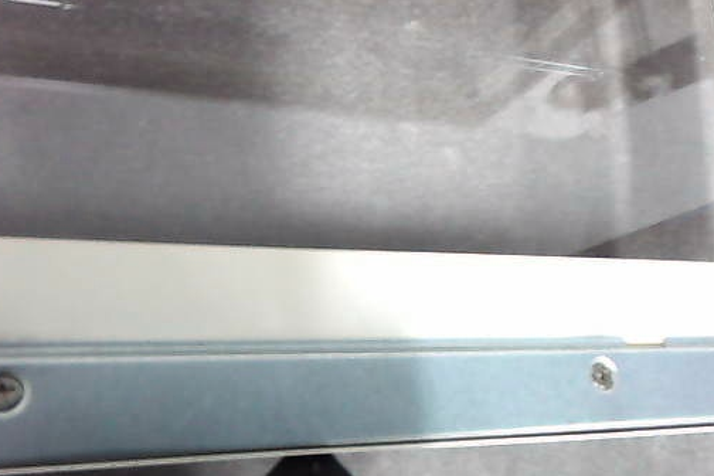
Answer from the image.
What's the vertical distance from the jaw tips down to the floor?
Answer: The tips are 3.8 cm up.
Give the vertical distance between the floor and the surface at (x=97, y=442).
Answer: It's 5.1 cm up.
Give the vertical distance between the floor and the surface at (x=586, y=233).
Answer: It's 0.0 cm up.
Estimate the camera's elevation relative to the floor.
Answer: It's 16.7 cm up.
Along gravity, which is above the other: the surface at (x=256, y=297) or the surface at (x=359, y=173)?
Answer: It's the surface at (x=256, y=297).
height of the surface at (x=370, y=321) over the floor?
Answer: It's 4.6 cm up.
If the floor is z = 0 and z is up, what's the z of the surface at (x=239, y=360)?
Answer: Its height is 4.9 cm.
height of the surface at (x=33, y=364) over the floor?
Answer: It's 4.9 cm up.
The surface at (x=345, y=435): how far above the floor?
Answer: It's 5.2 cm up.
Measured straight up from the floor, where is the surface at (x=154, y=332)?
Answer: It's 4.6 cm up.
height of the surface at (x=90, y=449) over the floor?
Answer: It's 5.1 cm up.
